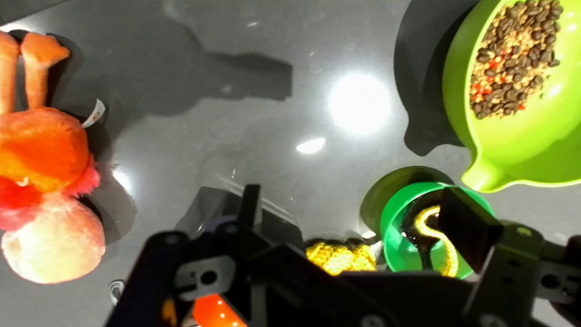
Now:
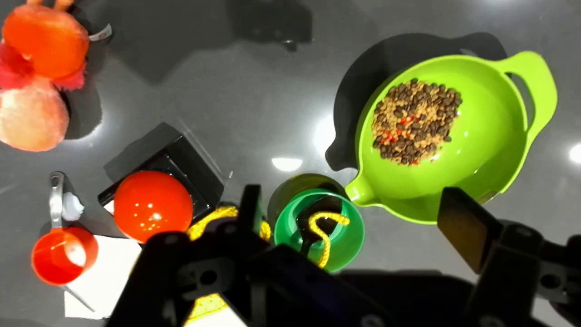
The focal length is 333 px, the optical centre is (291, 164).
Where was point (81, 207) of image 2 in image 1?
hidden
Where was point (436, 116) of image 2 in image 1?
[533, 41]
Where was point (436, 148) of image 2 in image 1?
[543, 79]
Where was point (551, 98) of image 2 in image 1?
out of view
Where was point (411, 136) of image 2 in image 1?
[508, 78]
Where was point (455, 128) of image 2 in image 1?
[562, 45]
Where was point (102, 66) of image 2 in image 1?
[111, 148]
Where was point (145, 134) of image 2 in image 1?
[190, 203]
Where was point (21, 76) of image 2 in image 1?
[27, 208]
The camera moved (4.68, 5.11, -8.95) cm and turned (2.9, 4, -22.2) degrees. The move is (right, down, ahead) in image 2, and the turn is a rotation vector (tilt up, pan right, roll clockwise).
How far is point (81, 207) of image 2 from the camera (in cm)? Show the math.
Same point in image 1: hidden, so can't triangulate
Depth: about 47.4 cm
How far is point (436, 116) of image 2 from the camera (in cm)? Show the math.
Same point in image 1: (533, 41)
Lens distortion: small
Without the rotation = (533, 41) rotated by (-2.9, -4, 22.2) degrees = (521, 155)
Shift in x = 521 - 436 = 85 px
Pixels from centre = 521 - 291 = 230 px
Depth = (focal length * move right - pixels from centre * move ahead) / shift = (333 * 4.68 - 230 * (-8.95)) / 85 = (1558.44 - (-2058.5)) / 85 = 3616.94 / 85 = 42.6 cm
